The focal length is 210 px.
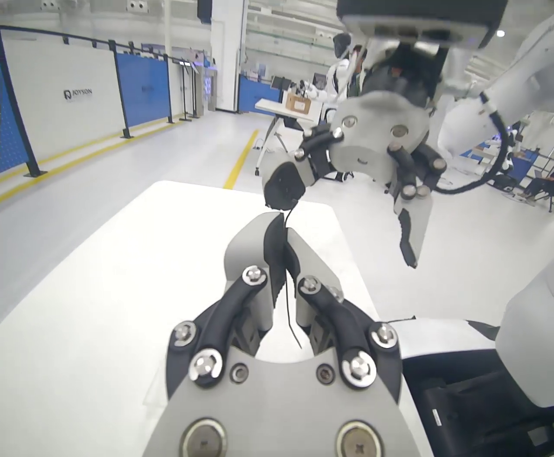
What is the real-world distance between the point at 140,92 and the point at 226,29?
7.124 ft

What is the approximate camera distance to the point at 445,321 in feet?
2.269

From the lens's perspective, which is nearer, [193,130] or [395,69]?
[395,69]

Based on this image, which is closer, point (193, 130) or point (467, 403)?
point (467, 403)

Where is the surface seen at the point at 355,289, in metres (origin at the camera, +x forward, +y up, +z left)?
(0.426, -0.125, -0.153)

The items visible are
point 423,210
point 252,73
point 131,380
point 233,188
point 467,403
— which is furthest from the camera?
point 252,73

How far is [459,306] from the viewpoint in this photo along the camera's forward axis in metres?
1.323

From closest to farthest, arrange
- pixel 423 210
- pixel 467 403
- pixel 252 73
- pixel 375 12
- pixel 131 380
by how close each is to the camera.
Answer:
1. pixel 375 12
2. pixel 423 210
3. pixel 131 380
4. pixel 467 403
5. pixel 252 73

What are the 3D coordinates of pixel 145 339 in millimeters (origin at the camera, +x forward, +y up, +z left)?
(278, -155, 191)

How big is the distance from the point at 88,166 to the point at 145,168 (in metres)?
0.507

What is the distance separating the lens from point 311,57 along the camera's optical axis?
4.649 m

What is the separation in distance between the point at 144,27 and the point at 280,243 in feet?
19.922

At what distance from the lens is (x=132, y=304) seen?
316 millimetres

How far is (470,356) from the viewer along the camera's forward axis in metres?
0.595

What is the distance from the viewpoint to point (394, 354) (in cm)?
6.3

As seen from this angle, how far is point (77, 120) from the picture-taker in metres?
1.934

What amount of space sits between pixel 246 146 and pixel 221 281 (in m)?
3.171

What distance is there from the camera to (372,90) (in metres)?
0.158

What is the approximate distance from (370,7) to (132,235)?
51.9 cm

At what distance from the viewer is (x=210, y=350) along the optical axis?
0.198 feet

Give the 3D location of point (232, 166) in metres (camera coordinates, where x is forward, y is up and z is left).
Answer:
(2.487, 0.748, 0.592)

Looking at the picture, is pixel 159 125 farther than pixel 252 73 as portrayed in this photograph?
No

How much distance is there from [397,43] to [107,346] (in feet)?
1.485
